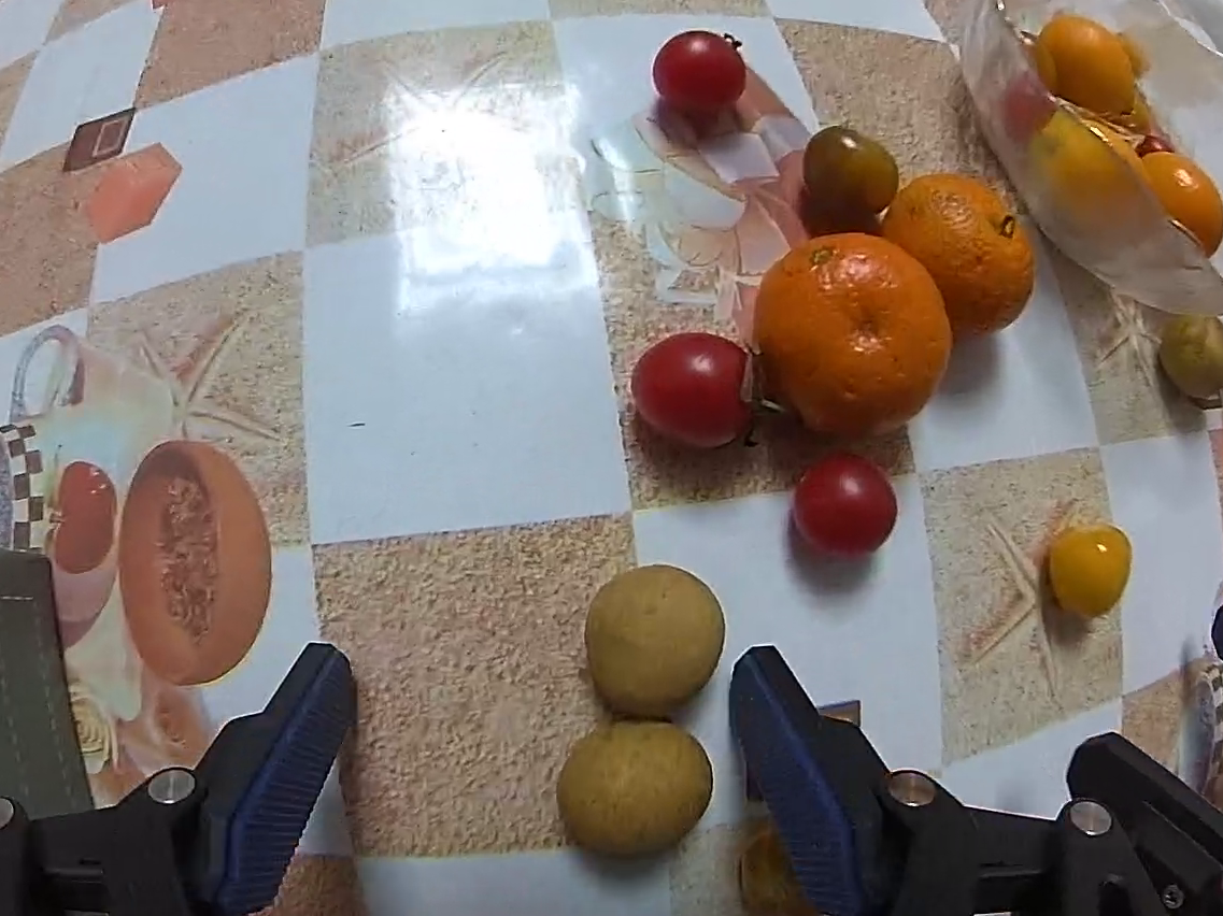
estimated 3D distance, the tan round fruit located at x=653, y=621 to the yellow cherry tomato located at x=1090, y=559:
10.0 centimetres
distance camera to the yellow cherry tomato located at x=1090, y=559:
10.5 centimetres
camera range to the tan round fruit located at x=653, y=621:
10.4 centimetres
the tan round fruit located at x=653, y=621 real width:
2.3 centimetres
